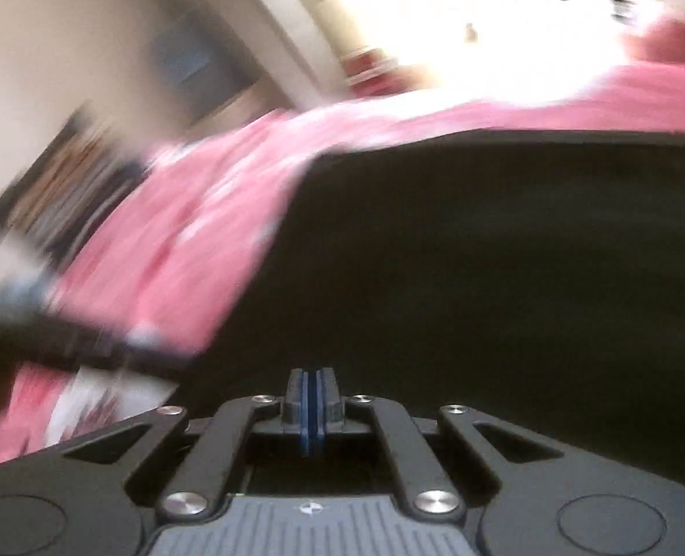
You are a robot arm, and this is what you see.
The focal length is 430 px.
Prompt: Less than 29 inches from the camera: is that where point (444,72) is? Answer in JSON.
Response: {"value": false}

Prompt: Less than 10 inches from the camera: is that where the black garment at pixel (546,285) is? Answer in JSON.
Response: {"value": true}

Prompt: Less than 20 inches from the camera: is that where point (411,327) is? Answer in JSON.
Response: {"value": true}

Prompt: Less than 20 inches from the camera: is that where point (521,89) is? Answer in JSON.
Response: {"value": true}

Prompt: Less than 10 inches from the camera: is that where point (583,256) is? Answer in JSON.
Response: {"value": true}

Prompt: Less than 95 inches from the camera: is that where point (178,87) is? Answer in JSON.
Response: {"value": true}

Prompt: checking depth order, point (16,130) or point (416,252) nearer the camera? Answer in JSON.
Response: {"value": "point (416,252)"}

